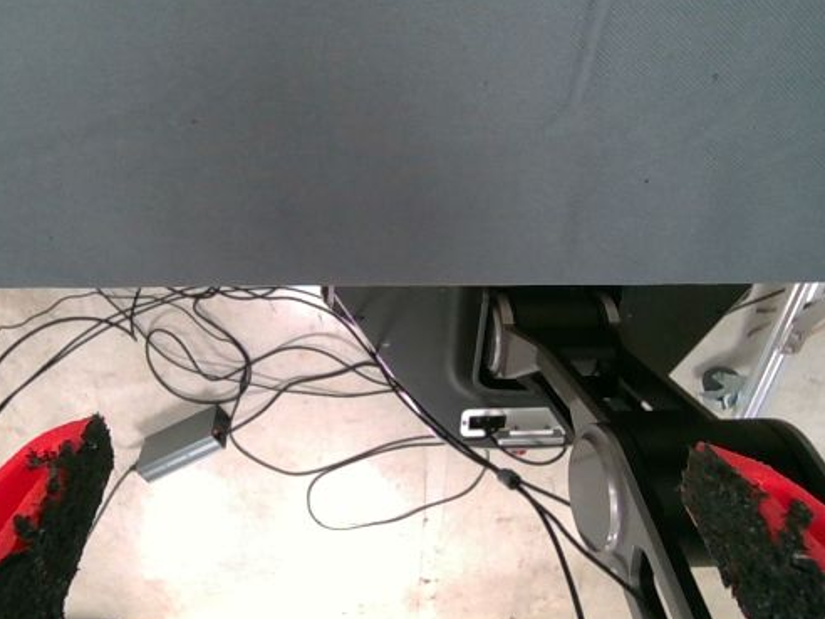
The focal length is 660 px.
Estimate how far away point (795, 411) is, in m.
1.474
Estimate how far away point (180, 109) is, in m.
0.216
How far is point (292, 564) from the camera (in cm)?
178.7
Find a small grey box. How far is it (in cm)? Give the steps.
Pixel: (181, 445)
Edges: (135, 466), (230, 420)
Apparent size = √((230 - 135)² + (466 - 420)²) = 106 px
Actual size ≈ 24.2 cm
Distance from the camera = focal length × actual size / apparent size = 660 × 24.2 / 106 = 150.7 cm
